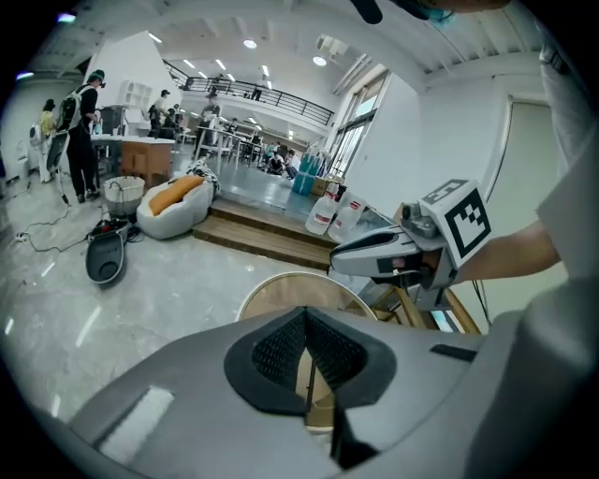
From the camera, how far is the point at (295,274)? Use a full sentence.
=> The point at (295,274) lies at roughly 64.7 centimeters from the camera.
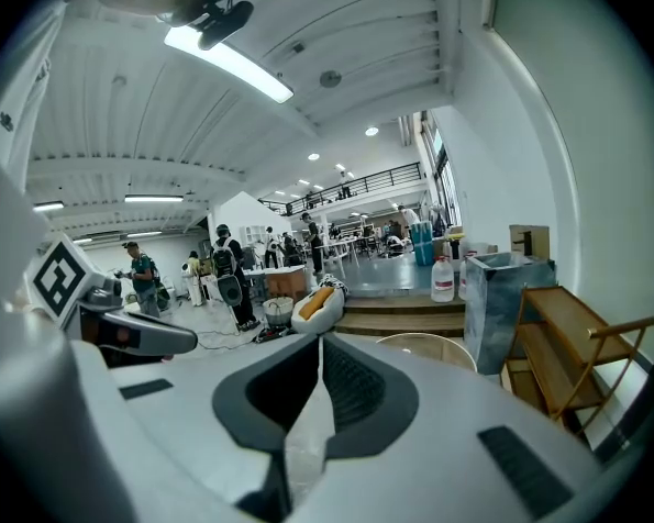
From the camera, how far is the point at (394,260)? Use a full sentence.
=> The point at (394,260) lies at roughly 414.7 centimeters from the camera.
